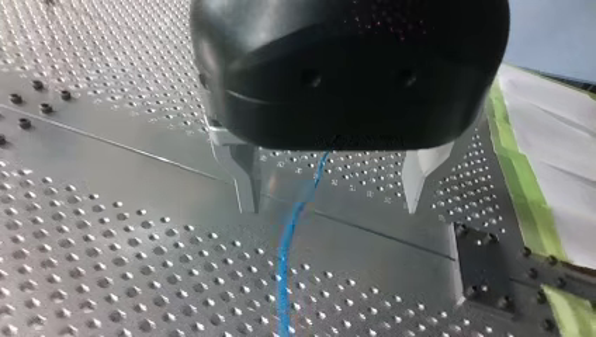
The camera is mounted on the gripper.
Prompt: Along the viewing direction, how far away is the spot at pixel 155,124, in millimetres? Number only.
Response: 438

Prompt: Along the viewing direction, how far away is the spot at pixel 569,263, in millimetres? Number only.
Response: 452

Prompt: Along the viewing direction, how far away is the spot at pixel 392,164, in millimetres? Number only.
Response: 502

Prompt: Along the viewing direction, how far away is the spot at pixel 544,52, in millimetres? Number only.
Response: 1030

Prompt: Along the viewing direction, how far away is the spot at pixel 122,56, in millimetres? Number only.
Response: 523

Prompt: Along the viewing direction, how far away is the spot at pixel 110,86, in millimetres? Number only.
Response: 468

